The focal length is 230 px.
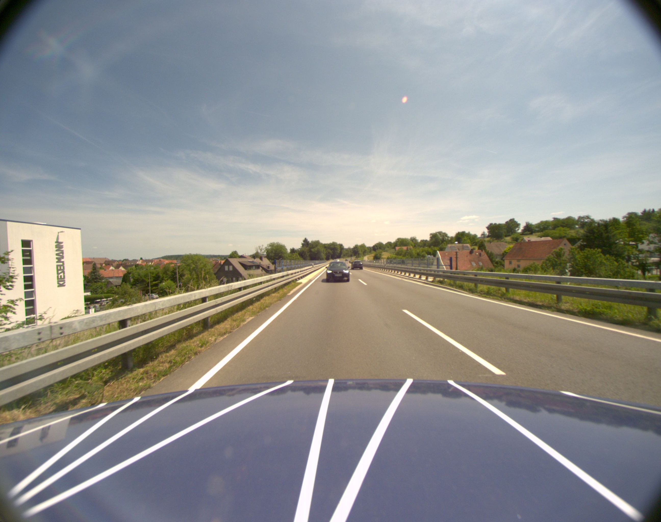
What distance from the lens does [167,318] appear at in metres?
4.54

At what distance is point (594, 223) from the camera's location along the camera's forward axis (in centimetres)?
6209

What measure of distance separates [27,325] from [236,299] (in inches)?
153

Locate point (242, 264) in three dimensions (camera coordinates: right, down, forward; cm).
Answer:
(-2336, 28, 6071)

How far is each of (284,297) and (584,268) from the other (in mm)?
49186

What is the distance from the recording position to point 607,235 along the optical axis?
61.4m

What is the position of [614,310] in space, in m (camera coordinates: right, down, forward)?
(7.23, 1.20, 5.93)

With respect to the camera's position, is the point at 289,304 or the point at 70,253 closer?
the point at 289,304

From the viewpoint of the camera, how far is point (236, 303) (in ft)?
20.8

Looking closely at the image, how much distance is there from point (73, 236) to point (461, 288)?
180ft

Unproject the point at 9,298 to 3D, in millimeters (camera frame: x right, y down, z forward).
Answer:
(-6202, 671, 4465)

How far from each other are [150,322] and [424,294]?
1048 cm

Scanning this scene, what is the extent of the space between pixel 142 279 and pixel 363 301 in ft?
281

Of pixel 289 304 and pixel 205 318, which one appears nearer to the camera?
pixel 205 318

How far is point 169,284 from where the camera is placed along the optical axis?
72416mm

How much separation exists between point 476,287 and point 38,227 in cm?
5372

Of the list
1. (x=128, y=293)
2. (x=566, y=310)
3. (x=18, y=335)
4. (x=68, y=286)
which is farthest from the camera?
(x=68, y=286)

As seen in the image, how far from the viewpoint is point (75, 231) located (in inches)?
1486

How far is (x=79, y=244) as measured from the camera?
3819 cm

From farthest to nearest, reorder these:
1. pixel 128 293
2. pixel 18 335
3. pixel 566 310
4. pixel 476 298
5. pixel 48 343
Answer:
pixel 128 293
pixel 476 298
pixel 566 310
pixel 18 335
pixel 48 343

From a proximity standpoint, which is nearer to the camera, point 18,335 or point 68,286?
point 18,335

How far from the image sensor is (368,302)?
9224 mm

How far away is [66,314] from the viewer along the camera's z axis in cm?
3604
